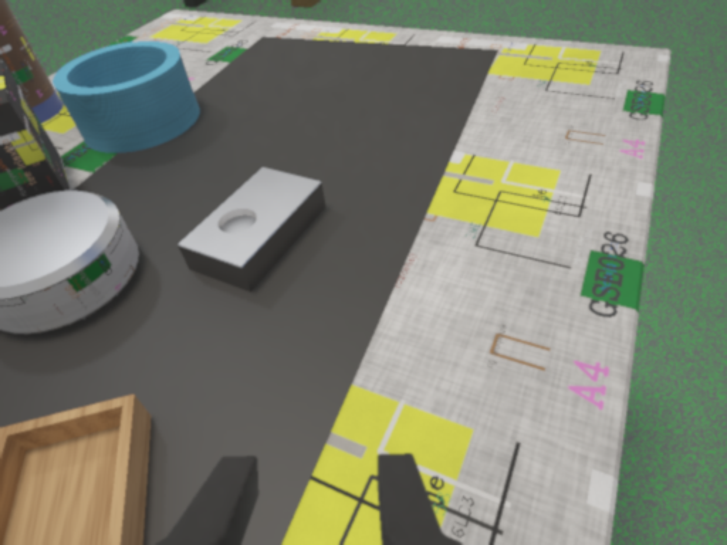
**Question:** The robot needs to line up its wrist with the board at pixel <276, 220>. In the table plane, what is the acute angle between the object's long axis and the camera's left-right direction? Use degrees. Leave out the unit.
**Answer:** 62

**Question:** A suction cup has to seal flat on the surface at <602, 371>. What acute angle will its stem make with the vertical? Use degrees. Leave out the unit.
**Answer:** 0

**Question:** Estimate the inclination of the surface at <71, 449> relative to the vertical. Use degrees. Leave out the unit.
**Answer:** 90

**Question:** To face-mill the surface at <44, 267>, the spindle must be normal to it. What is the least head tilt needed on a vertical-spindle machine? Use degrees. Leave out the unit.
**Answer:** 1

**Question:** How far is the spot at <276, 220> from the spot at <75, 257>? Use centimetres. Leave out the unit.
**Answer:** 10.2

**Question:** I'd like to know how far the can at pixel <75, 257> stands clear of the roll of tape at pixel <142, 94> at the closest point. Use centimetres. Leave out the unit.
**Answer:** 9.7

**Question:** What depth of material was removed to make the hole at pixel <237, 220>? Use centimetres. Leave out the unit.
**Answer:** 0.5

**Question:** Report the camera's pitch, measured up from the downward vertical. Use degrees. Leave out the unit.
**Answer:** 45

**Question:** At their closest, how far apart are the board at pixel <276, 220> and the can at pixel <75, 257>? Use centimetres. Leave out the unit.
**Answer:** 3.0

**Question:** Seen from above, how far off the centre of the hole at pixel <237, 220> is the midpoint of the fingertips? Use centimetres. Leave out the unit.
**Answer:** 18.4

